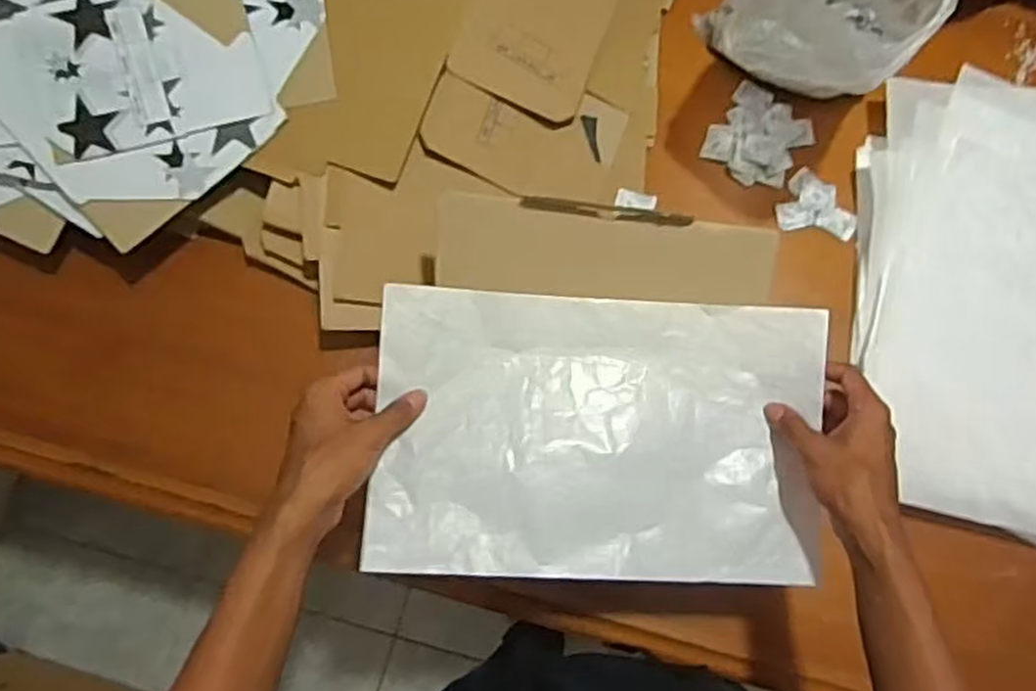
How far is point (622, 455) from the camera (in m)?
0.55
